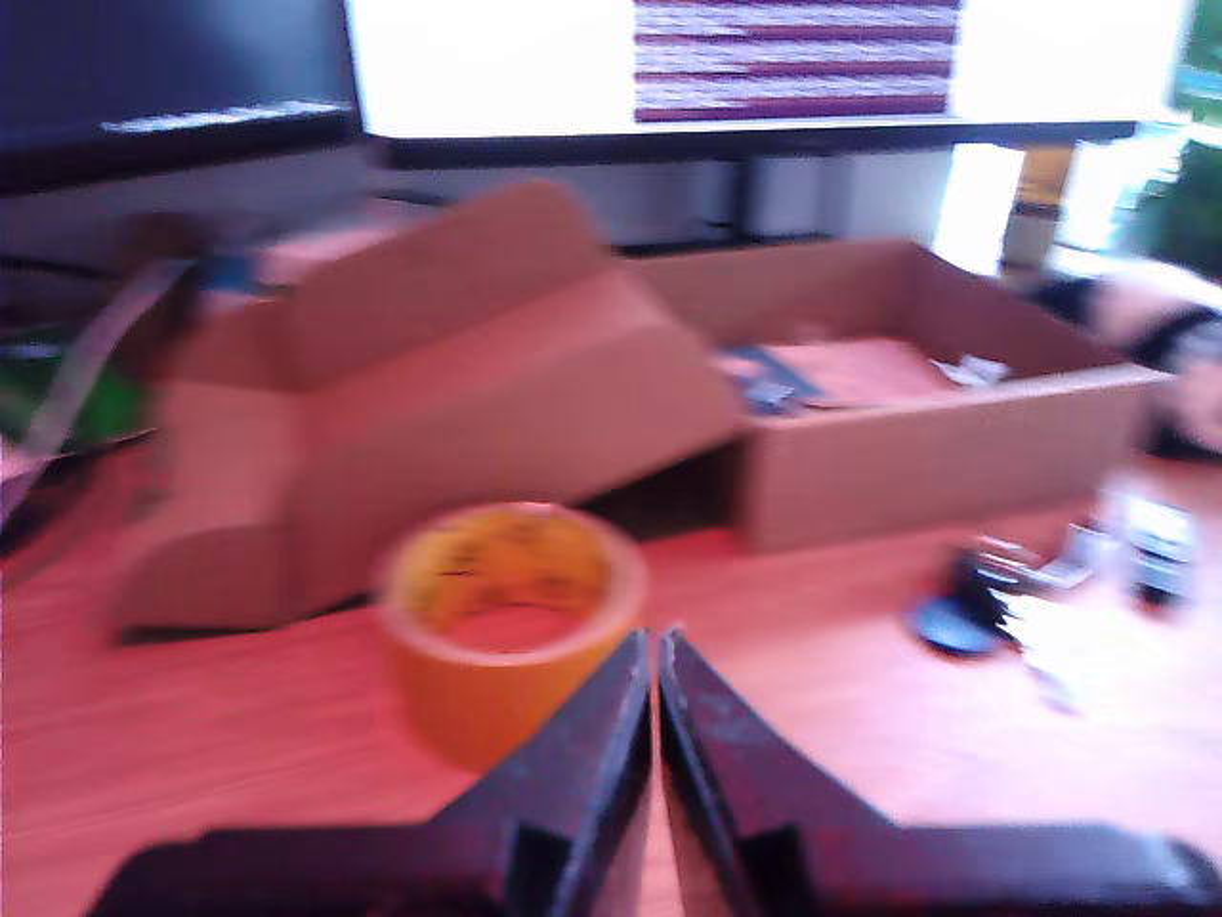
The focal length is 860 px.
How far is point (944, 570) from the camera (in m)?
0.383
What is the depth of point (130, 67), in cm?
42.4
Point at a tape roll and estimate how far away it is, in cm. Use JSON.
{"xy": [485, 562], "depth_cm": 33.6}
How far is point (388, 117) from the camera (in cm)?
53.6
